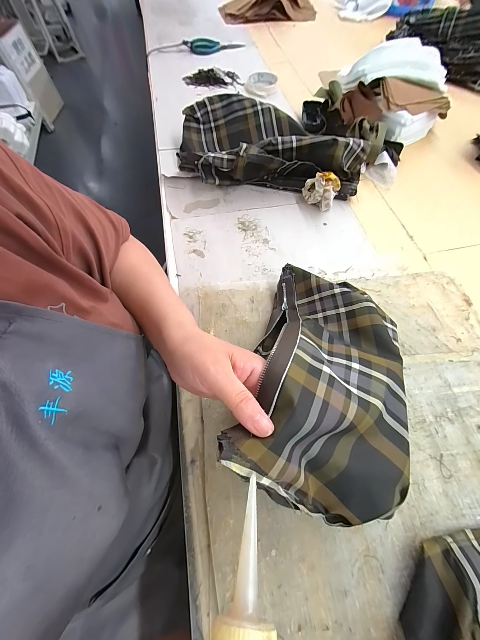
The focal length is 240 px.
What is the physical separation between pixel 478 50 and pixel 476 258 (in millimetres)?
776

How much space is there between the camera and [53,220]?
0.19 metres

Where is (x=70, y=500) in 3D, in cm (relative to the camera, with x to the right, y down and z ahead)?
(-12.0, 12.8, 17.0)

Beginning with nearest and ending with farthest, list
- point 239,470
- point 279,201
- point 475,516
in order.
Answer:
point 239,470, point 475,516, point 279,201

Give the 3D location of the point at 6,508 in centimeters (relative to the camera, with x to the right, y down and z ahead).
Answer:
(-14.3, 11.5, 14.7)

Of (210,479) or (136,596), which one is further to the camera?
(136,596)

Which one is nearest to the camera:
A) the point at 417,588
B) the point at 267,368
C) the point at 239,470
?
the point at 239,470

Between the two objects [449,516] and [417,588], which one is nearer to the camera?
[417,588]

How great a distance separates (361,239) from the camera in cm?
45.5

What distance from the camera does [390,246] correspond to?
451mm

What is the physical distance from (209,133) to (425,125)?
0.52 m

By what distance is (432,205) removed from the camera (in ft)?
1.65

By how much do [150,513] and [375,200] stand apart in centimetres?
66.2

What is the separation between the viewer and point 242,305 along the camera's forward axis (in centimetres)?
38.1

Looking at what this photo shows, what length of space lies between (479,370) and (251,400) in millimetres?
372

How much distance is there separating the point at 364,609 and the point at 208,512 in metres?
0.18

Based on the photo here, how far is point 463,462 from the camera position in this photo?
289 mm

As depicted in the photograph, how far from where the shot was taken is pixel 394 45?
54.9 cm

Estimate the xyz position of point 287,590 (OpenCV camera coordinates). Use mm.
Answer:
(47, 270, 239)

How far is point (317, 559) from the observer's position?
0.25 m

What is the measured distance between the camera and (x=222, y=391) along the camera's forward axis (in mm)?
175

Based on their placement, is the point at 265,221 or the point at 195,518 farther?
the point at 265,221

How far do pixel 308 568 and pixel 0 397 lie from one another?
1.047ft
